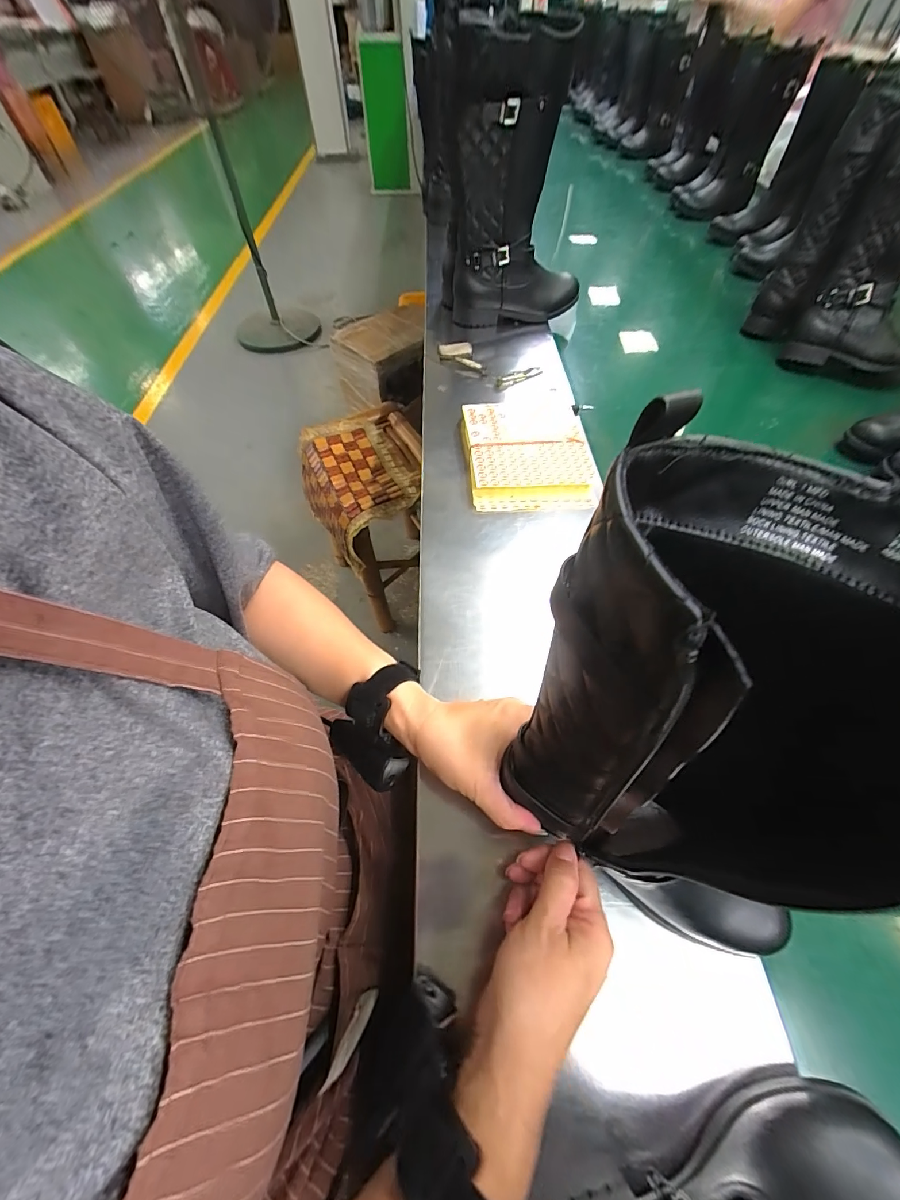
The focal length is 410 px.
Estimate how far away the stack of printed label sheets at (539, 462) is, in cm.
56.7
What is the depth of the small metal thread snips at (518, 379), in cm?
68.9
